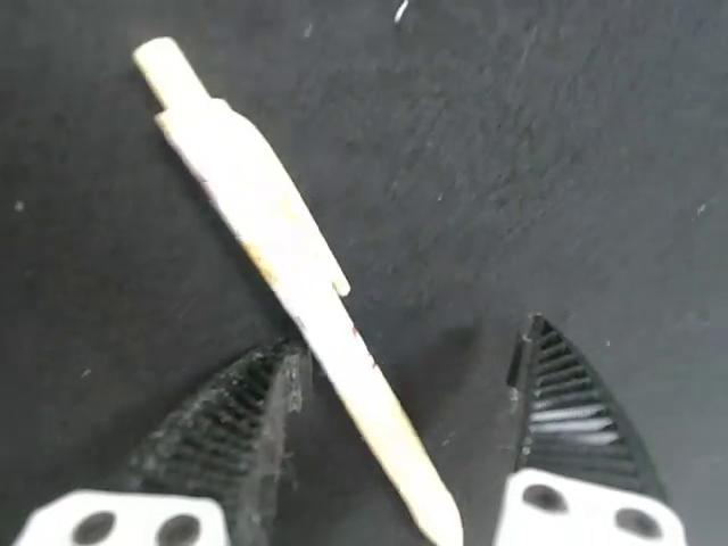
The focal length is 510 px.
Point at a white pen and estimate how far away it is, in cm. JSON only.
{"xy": [231, 158], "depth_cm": 10.2}
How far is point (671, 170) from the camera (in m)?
0.15
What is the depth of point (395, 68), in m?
0.11
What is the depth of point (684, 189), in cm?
14.9
